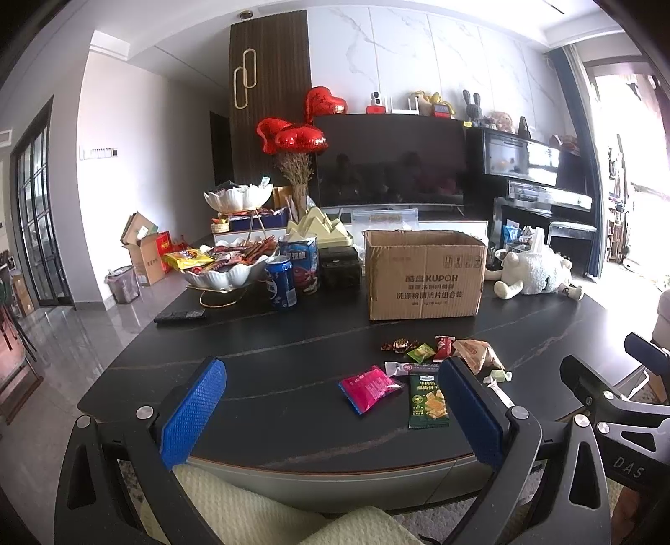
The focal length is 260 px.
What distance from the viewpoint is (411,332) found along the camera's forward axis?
465mm

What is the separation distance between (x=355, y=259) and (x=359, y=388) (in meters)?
0.391

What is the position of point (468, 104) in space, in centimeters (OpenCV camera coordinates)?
(112.8, -148.6, 150.8)

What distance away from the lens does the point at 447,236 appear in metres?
0.563

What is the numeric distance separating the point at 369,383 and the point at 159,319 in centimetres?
53.1

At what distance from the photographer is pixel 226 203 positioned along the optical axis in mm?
605

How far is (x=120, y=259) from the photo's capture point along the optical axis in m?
1.754

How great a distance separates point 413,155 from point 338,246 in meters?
1.433

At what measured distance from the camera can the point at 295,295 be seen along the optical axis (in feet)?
1.906

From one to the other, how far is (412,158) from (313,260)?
1.546 meters

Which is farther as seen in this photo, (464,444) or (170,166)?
(170,166)

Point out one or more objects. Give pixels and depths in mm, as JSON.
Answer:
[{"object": "remote", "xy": [180, 315], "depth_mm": 552}, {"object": "pink packet", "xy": [369, 387], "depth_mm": 322}, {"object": "blue can", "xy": [281, 283], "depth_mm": 546}]

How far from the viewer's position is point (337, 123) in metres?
1.591

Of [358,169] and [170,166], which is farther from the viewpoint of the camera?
[170,166]

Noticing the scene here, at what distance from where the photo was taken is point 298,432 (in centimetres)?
28.5

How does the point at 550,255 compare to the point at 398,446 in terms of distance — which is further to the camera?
the point at 550,255

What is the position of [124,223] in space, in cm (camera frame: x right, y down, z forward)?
(-194.4, -57.9, 178.1)

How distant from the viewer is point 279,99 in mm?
1588
